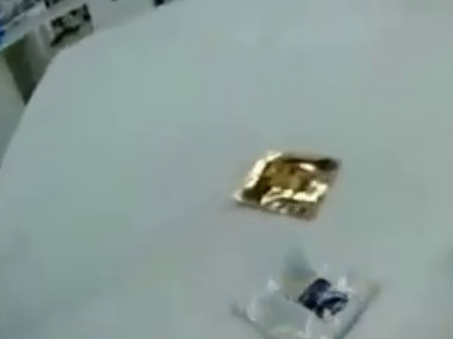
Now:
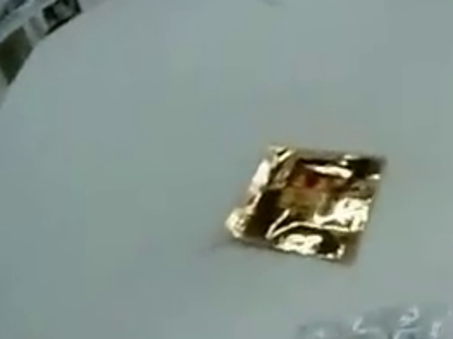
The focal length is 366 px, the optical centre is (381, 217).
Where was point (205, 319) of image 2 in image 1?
[215, 249]
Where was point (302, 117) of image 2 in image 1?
[289, 132]
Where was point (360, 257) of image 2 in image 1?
[318, 218]
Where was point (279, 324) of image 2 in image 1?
[263, 252]
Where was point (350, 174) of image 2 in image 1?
[316, 169]
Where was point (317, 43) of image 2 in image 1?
[305, 79]
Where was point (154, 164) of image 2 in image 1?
[181, 157]
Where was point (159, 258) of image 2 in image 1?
[185, 215]
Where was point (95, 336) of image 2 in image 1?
[132, 262]
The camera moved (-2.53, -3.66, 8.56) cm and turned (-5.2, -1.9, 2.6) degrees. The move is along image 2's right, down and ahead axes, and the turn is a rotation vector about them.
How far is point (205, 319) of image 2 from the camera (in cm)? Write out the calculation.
Same point in image 1: (215, 249)
Lens distortion: too large to triangulate
Depth ≈ 13.5 cm
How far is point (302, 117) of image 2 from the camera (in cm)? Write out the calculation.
Same point in image 1: (289, 132)
Lens distortion: too large to triangulate
Depth ≈ 20.9 cm
